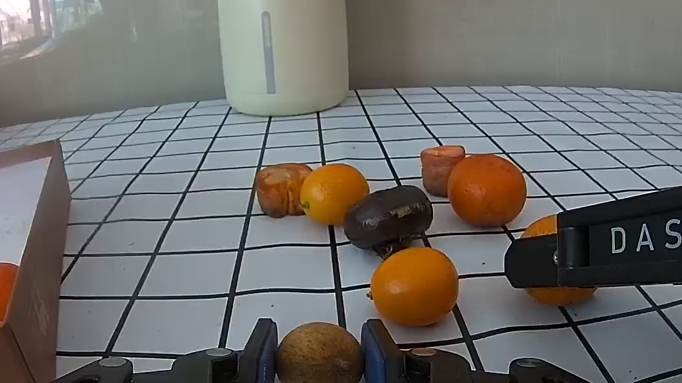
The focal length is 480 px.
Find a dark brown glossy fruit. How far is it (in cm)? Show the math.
Position in the image: (389, 216)
Edges: (350, 241), (427, 196)
Size in the image = √((427 - 350)² + (241 - 196)²) = 89 px
True size ≈ 4.2 cm
Distance = focal length · true size / size in the image = 480 · 4.2 / 89 = 22.7 cm
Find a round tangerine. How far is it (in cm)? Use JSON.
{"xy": [487, 190], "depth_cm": 23.3}
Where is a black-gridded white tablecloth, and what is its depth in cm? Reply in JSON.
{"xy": [192, 248], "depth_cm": 24.7}
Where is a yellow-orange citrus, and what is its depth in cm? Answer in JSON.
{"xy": [334, 193], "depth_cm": 24.7}
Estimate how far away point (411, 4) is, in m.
0.544
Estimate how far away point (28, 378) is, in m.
0.125
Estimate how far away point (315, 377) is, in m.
0.131
